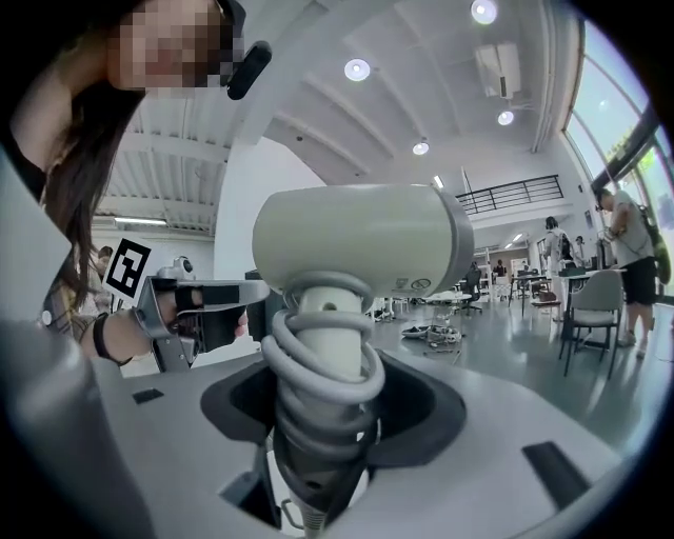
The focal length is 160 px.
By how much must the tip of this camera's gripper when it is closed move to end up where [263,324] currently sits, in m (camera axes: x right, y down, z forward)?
(-0.619, 0.423, 1.201)

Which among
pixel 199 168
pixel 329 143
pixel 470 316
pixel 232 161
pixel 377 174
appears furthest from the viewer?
pixel 377 174

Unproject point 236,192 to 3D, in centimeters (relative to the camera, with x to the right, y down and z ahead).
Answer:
(-80.7, -65.6, 111.2)

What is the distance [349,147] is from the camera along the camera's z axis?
466.7cm

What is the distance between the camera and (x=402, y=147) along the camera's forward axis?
4471 millimetres

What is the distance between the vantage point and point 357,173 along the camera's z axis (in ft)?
18.384

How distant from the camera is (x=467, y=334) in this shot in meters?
1.739

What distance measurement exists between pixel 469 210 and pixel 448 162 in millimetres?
1684

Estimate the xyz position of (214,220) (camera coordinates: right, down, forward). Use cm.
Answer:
(-230.8, -98.2, 255.9)

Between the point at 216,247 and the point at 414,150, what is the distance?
4.987 metres

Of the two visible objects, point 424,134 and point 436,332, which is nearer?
point 436,332

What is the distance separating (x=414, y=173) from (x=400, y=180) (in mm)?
562

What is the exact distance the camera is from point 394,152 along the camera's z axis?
471.4 cm

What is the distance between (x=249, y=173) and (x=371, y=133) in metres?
4.806

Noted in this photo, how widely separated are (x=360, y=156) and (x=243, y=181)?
216.25 inches

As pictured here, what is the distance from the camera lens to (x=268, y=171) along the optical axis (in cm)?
201.4

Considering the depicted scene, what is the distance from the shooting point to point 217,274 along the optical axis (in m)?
1.023

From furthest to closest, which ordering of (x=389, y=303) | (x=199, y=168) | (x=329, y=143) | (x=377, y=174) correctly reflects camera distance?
1. (x=377, y=174)
2. (x=329, y=143)
3. (x=389, y=303)
4. (x=199, y=168)

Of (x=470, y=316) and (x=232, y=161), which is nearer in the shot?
(x=232, y=161)

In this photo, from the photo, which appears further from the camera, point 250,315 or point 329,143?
point 329,143

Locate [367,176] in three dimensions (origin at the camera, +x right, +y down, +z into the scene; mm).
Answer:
(1361, -3937, 5921)

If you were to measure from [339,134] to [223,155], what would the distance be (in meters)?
4.384

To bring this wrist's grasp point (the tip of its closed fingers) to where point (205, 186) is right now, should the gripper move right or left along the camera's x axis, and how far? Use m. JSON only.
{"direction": "left", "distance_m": 1.895}

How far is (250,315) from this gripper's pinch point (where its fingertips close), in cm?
154.4

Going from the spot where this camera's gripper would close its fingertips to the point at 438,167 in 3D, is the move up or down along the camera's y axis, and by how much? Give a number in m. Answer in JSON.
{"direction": "up", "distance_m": 3.472}

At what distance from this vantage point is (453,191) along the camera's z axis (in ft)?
16.413

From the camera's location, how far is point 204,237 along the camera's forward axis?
301.6cm
